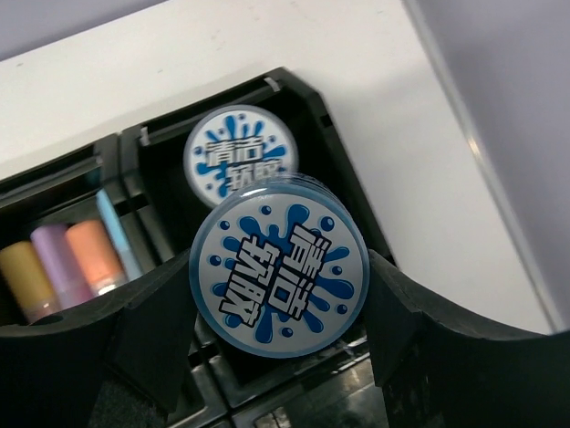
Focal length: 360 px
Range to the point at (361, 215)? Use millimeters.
Close to 206 millimeters.
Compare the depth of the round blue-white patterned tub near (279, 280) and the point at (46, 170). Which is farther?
the point at (46, 170)
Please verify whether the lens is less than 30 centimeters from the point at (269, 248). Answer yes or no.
Yes.
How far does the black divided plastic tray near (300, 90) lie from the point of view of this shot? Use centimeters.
22.0 centimeters from the camera.
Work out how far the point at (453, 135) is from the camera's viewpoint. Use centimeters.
Roughly 29.9 centimeters from the viewpoint.
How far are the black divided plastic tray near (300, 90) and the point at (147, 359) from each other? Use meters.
~0.176 meters
